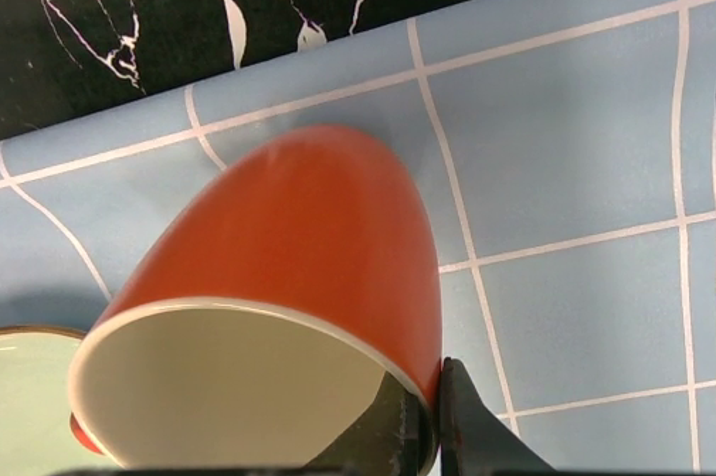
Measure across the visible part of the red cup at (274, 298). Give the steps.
True size ≈ 6.9 cm
Endpoints: (126, 287), (439, 311)
Apparent size = √((439 - 126)² + (311 - 287)²) = 314 px
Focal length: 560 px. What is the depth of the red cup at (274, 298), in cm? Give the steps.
Distance from the camera = focal length × true size / apparent size = 560 × 6.9 / 314 = 12.3 cm
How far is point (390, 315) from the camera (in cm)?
11.5
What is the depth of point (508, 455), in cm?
8.5
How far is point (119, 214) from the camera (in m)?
0.227
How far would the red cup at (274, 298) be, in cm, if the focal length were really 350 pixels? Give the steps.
Distance from the camera = focal length × true size / apparent size = 350 × 6.9 / 314 = 7.7 cm
